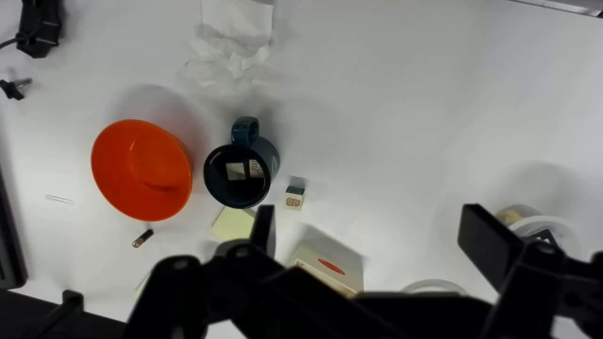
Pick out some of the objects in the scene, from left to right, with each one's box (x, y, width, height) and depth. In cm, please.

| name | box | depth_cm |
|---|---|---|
| black thumb screw | [0, 78, 32, 22] | 59.5 |
| black plastic device | [0, 175, 26, 115] | 73.1 |
| black plastic device | [16, 0, 46, 58] | 53.3 |
| orange bowl | [91, 120, 101, 102] | 63.1 |
| crumpled white tissue | [183, 0, 90, 94] | 53.4 |
| dark blue mug | [204, 116, 76, 93] | 57.0 |
| yellow sticky note | [212, 207, 43, 34] | 63.8 |
| small wooden stamp | [285, 186, 20, 25] | 58.6 |
| white cardboard box | [288, 237, 76, 61] | 60.1 |
| white round container | [509, 215, 75, 45] | 49.6 |

